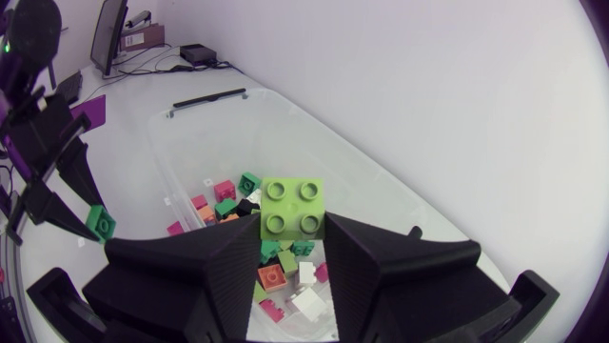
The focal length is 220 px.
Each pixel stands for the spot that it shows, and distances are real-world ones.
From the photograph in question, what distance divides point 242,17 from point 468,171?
931mm

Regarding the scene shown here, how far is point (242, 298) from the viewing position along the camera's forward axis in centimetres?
6.4

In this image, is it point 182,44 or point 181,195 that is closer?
point 181,195

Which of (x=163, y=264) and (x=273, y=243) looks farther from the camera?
(x=273, y=243)

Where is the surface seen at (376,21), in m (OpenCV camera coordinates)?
(0.191, -0.330, 0.411)

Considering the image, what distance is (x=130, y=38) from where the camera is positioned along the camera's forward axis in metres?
1.34

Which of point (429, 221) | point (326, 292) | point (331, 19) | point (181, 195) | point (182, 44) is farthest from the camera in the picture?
point (182, 44)

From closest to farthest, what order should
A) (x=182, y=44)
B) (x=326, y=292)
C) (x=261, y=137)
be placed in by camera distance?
(x=326, y=292)
(x=261, y=137)
(x=182, y=44)

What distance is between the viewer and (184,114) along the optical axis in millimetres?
250

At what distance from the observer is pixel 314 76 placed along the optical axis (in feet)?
1.99

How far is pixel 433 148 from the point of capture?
16.89 inches

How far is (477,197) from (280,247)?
0.46 metres

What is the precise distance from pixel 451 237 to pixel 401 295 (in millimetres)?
511

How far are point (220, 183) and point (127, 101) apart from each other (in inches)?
20.57

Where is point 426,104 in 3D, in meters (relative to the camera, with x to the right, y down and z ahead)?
(0.292, -0.126, 0.409)

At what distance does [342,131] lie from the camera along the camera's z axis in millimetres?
606

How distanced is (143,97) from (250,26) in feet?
1.57

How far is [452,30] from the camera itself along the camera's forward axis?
0.972 ft

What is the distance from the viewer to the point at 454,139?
15.12 inches

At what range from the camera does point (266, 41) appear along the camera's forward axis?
2.251 feet

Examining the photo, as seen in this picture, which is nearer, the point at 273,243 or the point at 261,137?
the point at 273,243

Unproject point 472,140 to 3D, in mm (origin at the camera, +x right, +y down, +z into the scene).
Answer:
(381, -43, 352)

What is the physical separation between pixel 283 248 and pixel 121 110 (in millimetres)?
623
